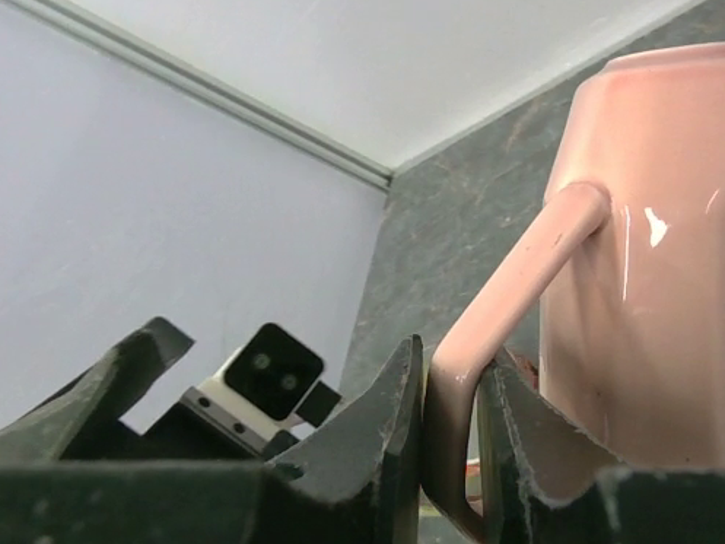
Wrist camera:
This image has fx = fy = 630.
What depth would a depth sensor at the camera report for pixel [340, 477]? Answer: 7.2 cm
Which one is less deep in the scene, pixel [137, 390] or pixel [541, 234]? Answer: pixel [541, 234]
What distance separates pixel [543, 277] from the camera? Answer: 12.1 cm
